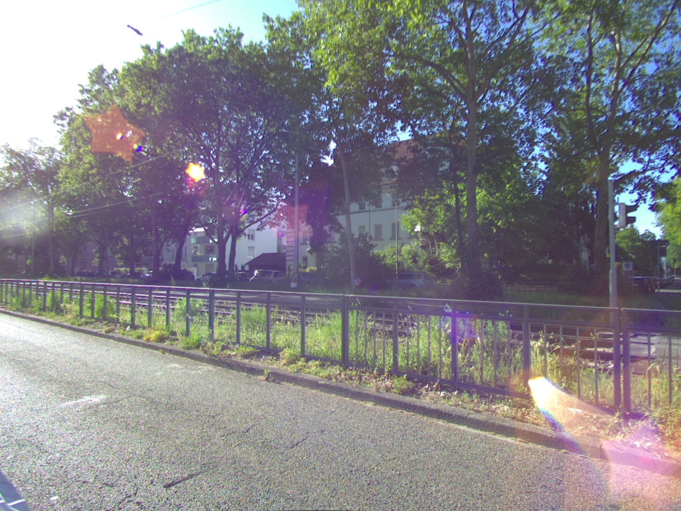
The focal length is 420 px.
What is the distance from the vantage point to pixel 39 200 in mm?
56947

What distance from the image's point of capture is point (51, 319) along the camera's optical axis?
11166 millimetres

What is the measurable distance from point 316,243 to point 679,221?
41.1m

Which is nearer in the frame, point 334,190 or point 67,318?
point 67,318

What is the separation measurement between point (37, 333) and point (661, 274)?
2503 centimetres

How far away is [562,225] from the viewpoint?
1567 inches

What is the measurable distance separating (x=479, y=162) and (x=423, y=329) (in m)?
14.7

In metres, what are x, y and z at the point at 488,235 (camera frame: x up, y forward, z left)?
(1.63, 35.79, -12.24)

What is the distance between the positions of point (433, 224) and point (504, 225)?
419 inches

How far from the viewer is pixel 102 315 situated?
10.5 m

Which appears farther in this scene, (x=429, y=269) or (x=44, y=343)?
(x=429, y=269)

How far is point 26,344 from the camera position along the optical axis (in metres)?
8.00

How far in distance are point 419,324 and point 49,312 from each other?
10.7m

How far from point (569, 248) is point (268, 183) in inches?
1091

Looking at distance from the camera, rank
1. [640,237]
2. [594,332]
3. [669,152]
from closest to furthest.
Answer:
[594,332] < [669,152] < [640,237]

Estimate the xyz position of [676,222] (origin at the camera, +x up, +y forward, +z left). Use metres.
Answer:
(4.09, 55.36, -41.94)

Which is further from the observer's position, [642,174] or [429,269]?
[429,269]

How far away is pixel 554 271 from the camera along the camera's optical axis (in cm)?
3606

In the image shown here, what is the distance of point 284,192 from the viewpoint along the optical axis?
40972 millimetres

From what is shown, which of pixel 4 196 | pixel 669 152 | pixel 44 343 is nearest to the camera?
pixel 44 343

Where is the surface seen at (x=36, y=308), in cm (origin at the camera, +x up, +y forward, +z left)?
(-172, 1381, 1025)

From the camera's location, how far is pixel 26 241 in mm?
64414

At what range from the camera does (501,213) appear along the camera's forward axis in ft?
118
